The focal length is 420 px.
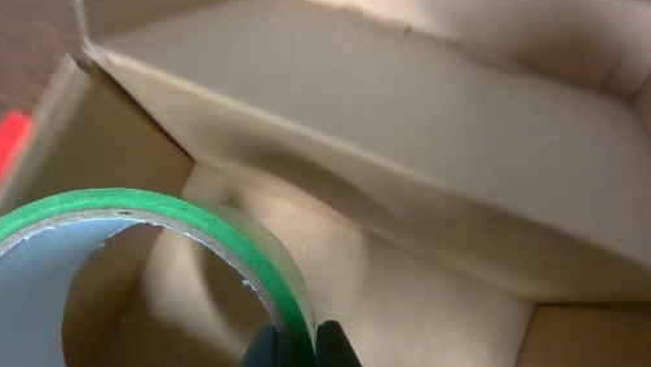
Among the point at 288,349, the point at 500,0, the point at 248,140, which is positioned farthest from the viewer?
the point at 500,0

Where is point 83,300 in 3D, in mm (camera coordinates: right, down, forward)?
(-101, 49, 168)

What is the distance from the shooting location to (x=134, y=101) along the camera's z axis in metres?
0.155

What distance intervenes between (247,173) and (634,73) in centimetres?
18.1

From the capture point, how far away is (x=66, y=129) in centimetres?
12.7

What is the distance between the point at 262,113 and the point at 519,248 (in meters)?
0.092

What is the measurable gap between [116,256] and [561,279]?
0.180 metres

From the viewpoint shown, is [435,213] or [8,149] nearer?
[435,213]

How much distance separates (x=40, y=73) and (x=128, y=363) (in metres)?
0.176

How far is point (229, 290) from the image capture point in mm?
204

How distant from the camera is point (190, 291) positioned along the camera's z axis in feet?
0.672

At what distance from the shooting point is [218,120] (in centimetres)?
13.8

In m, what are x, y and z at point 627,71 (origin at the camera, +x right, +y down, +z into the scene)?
(0.136, -0.050, 0.195)

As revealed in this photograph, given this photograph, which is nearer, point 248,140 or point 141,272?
point 248,140

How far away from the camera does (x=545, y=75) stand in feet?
0.663

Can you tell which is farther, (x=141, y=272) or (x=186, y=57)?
(x=141, y=272)

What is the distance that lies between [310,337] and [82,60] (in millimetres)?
112

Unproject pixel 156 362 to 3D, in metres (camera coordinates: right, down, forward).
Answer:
(-0.082, 0.087, 0.197)

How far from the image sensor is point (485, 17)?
0.198 m

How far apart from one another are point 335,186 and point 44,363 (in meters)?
0.108

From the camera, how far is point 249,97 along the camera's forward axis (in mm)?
125

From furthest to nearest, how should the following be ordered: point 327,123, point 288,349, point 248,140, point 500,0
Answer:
1. point 500,0
2. point 248,140
3. point 327,123
4. point 288,349

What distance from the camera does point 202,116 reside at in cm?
14.1
